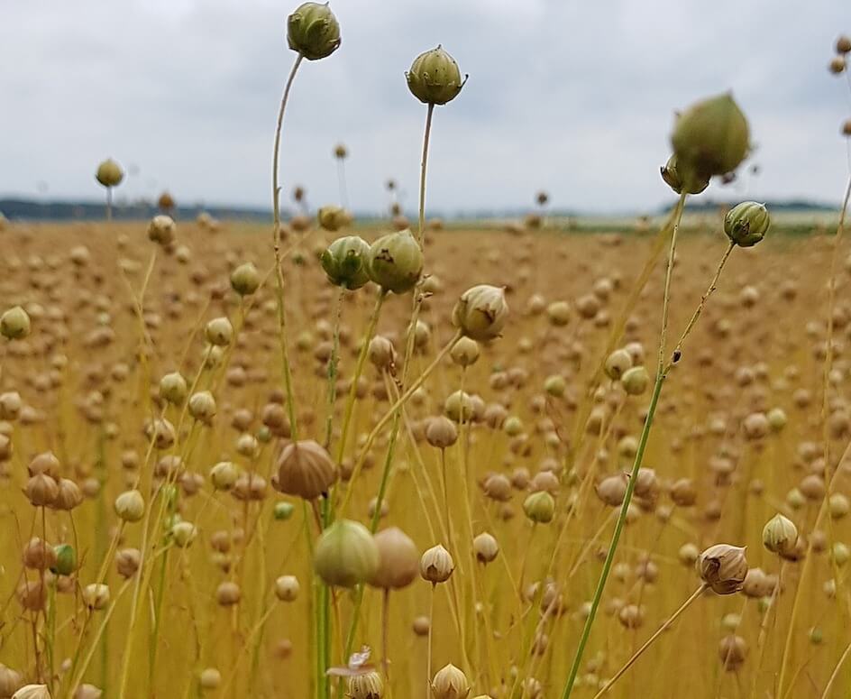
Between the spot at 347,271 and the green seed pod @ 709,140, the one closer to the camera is the green seed pod @ 709,140.
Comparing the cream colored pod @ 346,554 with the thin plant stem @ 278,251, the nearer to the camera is the cream colored pod.
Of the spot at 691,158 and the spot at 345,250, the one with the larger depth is the spot at 345,250.
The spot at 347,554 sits 12.6 centimetres from the camera.
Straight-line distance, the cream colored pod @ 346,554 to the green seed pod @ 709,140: 6.0 centimetres.
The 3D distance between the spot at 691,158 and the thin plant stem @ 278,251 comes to 5.6 centimetres.
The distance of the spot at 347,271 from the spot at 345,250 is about 0.3 centimetres.
